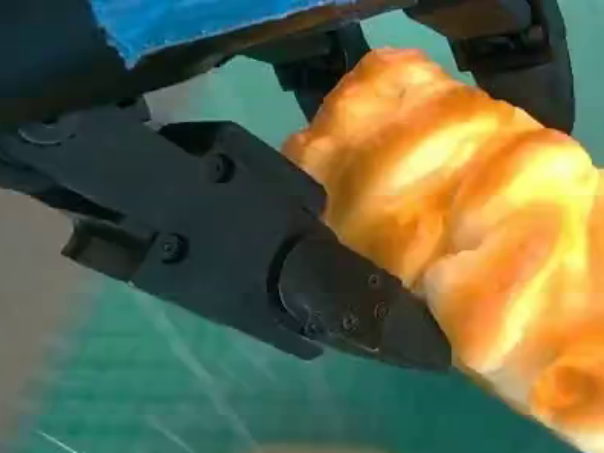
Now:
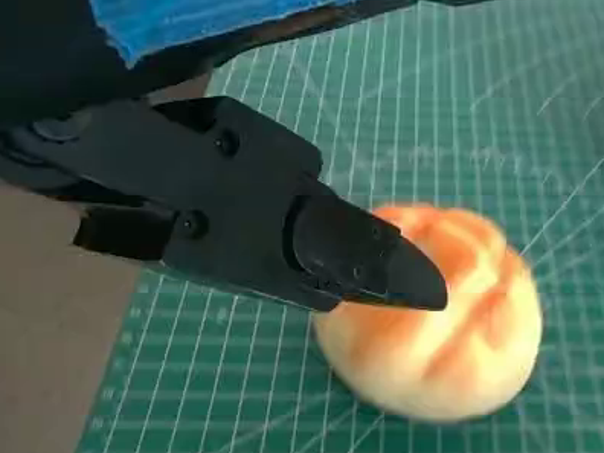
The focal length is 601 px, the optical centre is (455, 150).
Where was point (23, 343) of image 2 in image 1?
out of view
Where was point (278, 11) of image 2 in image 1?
on the gripper
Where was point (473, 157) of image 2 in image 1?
hidden
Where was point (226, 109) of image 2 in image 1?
on the gripper
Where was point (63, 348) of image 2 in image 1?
out of view
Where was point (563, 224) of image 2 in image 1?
out of view
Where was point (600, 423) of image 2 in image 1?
out of view
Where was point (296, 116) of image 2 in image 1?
hidden
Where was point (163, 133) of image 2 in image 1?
on the gripper
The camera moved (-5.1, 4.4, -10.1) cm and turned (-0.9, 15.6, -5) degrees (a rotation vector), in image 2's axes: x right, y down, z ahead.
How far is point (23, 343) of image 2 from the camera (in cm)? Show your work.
In image 1: out of view, so can't triangulate
Depth by eye ≈ 20.3 cm
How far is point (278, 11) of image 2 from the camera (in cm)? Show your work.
In image 1: it moves with the camera, so can't triangulate
Depth by eye ≈ 6.1 cm
